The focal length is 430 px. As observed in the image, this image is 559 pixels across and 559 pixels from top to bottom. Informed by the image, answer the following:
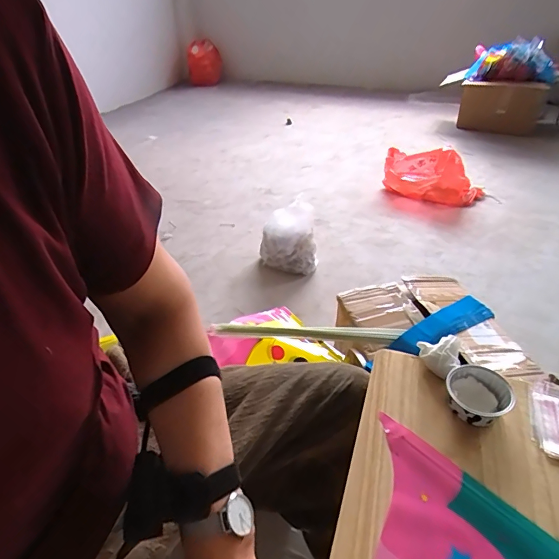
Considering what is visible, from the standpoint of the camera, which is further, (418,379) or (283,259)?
(283,259)

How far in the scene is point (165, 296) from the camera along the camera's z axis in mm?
386

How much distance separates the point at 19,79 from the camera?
0.705ft

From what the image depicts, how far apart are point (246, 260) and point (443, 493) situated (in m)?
1.47

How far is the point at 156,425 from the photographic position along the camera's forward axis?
0.39 metres

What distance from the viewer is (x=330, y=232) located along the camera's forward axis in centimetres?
206.8

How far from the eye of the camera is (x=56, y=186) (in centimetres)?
24.3

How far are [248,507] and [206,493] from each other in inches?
1.61

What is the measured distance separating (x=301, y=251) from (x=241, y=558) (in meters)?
1.45

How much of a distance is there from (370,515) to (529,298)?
140.9 cm

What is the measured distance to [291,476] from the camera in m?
0.66

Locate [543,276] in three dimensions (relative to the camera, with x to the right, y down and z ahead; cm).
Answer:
(104.3, -1.2, 169.2)

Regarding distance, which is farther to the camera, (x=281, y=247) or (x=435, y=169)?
(x=435, y=169)

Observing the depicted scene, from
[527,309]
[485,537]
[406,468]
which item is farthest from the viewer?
[527,309]

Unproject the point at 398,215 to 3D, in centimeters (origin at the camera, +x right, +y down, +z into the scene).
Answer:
(63.9, -34.5, 229.9)

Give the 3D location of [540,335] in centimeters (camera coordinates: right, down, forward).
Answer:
(91.6, 19.5, 150.2)

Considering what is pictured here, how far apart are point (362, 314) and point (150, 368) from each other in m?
0.71

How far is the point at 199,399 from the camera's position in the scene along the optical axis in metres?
0.38

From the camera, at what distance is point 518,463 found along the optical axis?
516 mm

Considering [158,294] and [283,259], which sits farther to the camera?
[283,259]

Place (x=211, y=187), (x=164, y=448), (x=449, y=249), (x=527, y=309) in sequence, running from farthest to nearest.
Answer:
(x=211, y=187) → (x=449, y=249) → (x=527, y=309) → (x=164, y=448)

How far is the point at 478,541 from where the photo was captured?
44.5 centimetres

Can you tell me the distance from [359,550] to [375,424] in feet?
0.50
